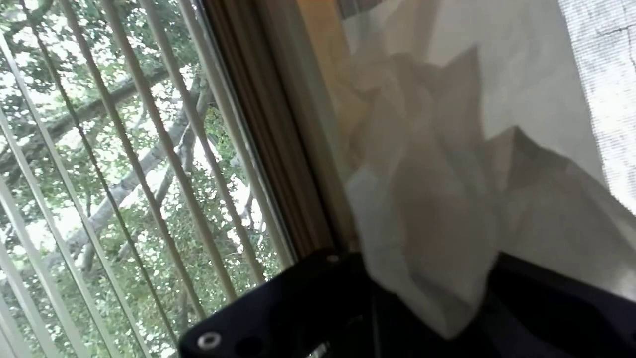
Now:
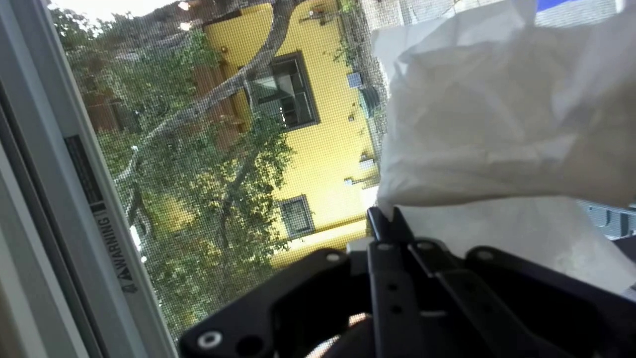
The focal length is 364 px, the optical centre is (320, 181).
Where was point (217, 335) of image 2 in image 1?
on the gripper
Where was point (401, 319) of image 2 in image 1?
on the gripper
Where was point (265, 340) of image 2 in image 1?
on the gripper
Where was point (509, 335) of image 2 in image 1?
on the gripper
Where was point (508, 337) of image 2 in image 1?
on the gripper
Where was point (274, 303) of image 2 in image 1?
on the gripper
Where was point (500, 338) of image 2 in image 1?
on the gripper
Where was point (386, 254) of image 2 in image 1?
on the gripper
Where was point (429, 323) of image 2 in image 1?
on the gripper
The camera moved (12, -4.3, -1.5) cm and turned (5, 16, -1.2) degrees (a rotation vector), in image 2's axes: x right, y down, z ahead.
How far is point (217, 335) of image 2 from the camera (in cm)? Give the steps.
Same point in image 1: it moves with the camera, so can't triangulate
Depth by eye ≈ 8.2 cm
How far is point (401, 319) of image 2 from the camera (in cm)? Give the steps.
Same point in image 1: it moves with the camera, so can't triangulate
Depth by eye ≈ 8.3 cm
